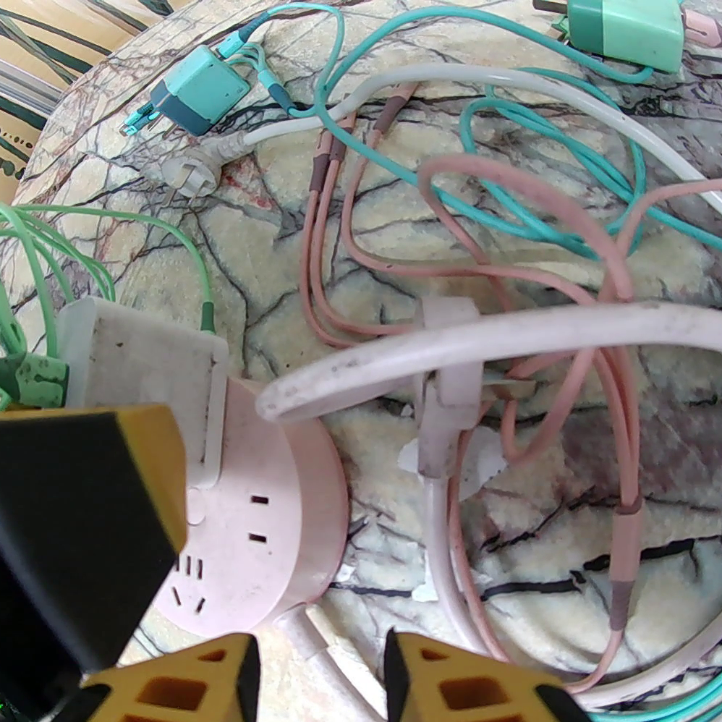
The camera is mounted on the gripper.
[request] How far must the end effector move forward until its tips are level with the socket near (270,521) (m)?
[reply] 0.053 meters
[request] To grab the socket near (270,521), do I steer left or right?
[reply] left
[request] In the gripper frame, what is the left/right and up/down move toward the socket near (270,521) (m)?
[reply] 0.020 meters left, then 0.024 meters down
